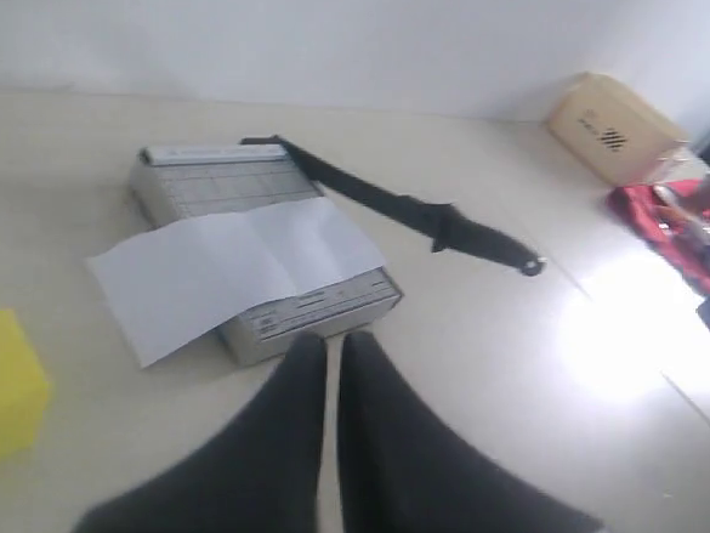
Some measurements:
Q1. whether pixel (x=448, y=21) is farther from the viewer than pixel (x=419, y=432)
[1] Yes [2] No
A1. [1]

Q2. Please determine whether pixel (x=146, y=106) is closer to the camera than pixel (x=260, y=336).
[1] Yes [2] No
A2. [2]

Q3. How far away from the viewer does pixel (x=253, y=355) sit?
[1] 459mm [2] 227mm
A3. [1]

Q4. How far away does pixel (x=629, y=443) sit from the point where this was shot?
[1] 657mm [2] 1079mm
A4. [1]

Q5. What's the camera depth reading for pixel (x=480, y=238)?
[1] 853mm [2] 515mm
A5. [2]

